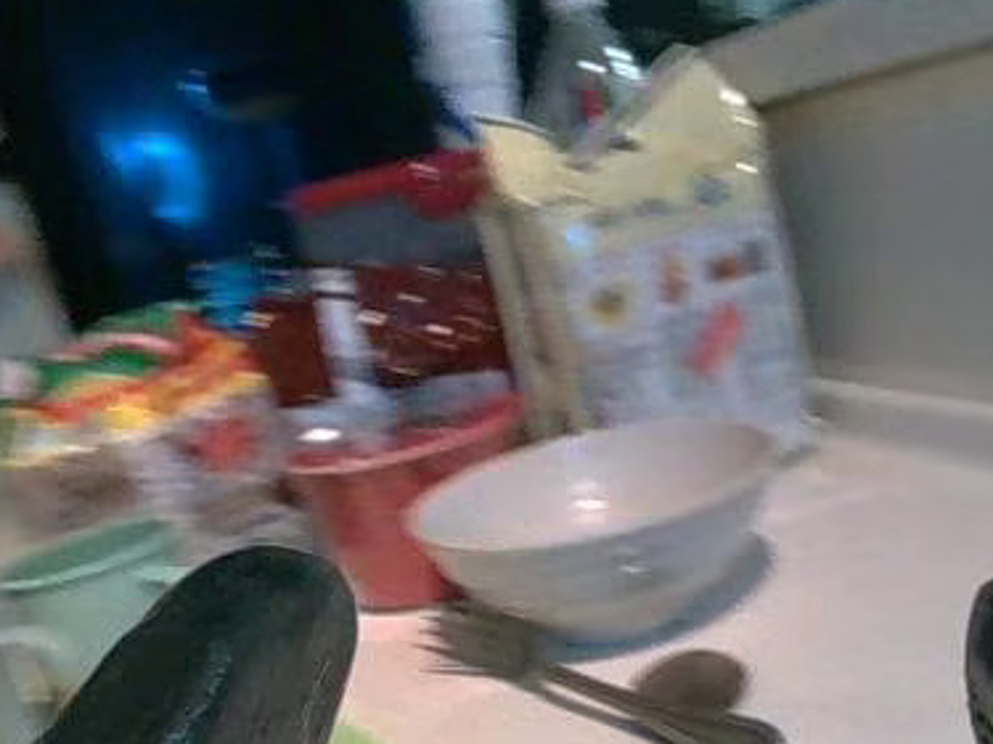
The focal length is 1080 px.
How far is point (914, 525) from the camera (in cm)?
48.2
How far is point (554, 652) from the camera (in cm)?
43.1
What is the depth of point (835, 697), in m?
0.357
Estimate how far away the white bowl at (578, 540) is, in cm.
41.5
